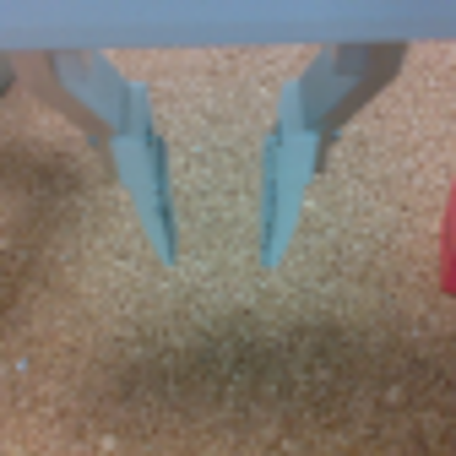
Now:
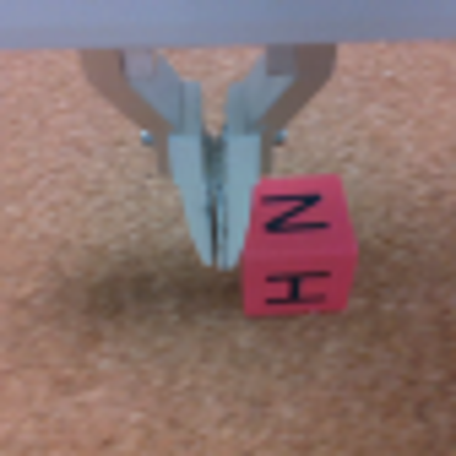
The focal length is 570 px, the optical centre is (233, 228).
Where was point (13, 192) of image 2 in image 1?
[406, 152]
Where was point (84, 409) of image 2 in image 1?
out of view
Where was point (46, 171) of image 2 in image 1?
[430, 138]
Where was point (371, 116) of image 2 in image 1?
out of view
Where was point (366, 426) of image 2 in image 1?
out of view
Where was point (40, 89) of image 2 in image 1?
[410, 71]
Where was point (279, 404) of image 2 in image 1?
out of view
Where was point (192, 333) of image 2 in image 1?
out of view
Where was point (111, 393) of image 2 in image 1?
out of view
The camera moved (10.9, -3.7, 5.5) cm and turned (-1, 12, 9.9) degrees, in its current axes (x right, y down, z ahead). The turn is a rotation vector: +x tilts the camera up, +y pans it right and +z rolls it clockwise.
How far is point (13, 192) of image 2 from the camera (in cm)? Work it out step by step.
Match in image 1: (406, 152)
Lens distortion: small
Without the rotation = (406, 152) rotated by (1, -12, -9.9) degrees = (267, 127)
Disparity in x = 267 - 13 = 254 px
Pixels from centre = 267 - 233 = 34 px
Depth = (focal length * move right - pixels from centre * move ahead) / disparity = (570 * 10.9 - 34 * 5.5) / 254 = (6213 - 187) / 254 = 6026 / 254 = 23.7 cm
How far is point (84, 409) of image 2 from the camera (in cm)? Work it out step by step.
Match in image 1: out of view, so can't triangulate
Depth by eye: about 18.2 cm
